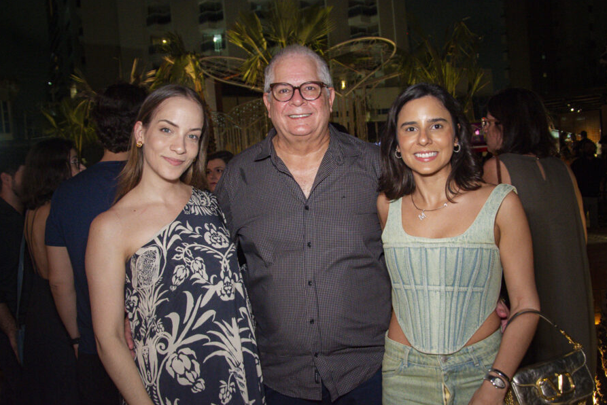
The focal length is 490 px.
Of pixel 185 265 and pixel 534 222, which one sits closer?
pixel 185 265

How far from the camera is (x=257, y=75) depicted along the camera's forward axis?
11573mm

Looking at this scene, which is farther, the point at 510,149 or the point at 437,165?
the point at 510,149

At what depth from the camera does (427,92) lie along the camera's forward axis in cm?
201

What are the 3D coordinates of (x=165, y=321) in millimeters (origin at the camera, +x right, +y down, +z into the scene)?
(-522, 448, 1863)

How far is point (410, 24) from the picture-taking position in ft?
42.2

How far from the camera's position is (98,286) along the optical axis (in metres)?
1.79

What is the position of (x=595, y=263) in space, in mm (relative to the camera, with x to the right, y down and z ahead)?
(4962, 1033, 8331)

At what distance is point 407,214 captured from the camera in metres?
2.07

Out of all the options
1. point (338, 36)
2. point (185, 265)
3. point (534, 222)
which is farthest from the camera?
point (338, 36)

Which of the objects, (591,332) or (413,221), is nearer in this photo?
(413,221)

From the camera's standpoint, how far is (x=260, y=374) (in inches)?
80.4

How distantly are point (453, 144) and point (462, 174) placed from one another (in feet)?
0.45

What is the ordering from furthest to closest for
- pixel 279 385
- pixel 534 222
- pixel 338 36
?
1. pixel 338 36
2. pixel 534 222
3. pixel 279 385

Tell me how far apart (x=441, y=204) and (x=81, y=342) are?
199cm

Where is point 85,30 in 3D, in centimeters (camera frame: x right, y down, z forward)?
(-2087, -1648, 4662)

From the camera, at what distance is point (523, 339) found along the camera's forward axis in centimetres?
177

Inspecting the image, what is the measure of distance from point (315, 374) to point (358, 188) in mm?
883

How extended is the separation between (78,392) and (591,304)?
3.17 m

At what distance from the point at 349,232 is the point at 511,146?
1.33 metres

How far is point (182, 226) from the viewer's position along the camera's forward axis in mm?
1996

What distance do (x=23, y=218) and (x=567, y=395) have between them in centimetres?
421

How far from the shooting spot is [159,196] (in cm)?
206
